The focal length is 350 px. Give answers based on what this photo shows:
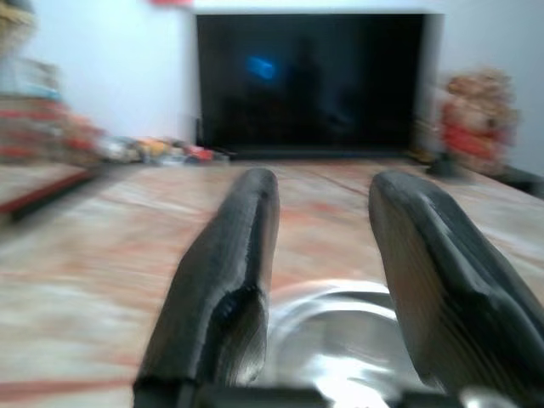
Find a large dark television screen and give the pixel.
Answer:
(310,81)

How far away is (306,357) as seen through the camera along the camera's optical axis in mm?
222

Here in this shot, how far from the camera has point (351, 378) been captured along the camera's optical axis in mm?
215

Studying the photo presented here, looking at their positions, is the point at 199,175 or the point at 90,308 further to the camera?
the point at 199,175

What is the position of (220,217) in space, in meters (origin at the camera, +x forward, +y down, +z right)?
(0.070, 0.004, -0.010)

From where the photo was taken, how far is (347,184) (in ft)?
2.629

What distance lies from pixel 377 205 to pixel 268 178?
0.098ft

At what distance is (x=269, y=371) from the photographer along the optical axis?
0.205 meters

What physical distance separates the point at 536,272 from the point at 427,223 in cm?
42.4

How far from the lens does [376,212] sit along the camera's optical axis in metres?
0.093

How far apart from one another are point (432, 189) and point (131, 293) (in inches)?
13.83

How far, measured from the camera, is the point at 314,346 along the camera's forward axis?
22.7 cm

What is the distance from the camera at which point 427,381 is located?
0.240 feet

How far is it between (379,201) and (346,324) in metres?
0.170

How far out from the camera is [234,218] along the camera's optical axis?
0.225 feet

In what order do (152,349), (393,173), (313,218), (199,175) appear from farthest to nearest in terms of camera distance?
(199,175) > (313,218) > (393,173) > (152,349)

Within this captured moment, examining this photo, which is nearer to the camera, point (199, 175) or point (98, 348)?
point (98, 348)

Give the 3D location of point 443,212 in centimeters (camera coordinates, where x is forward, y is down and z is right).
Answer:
(6.9, 0.3, 3.5)
